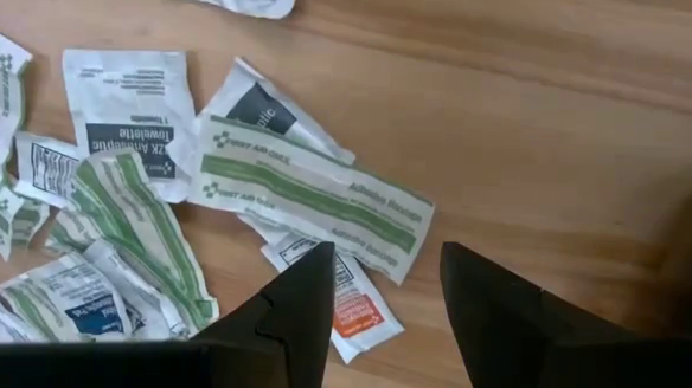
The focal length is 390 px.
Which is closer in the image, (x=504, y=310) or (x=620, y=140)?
(x=504, y=310)

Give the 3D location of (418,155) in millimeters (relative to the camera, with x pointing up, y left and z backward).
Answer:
(14, -27, -138)

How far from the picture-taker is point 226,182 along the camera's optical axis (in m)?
0.152

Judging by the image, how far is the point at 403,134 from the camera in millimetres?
136

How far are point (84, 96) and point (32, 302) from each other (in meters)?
0.112

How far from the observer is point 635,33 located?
0.376 ft

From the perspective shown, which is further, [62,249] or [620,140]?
[62,249]

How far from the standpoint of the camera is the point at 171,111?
0.477 ft

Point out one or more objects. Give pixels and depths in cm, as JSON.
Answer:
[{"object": "white-and-green strip", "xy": [315, 196], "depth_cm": 14.8}]

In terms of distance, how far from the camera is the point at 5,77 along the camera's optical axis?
153 mm

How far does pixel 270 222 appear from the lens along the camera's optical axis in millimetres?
155

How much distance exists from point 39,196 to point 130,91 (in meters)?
0.069

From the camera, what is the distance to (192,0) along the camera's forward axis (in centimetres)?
13.4

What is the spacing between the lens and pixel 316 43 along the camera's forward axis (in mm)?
132

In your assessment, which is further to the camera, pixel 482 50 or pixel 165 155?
pixel 165 155

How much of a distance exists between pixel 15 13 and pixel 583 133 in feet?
0.692

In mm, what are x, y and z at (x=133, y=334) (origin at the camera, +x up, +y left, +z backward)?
(-65, 98, -179)

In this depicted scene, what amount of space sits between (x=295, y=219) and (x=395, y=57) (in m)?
0.071
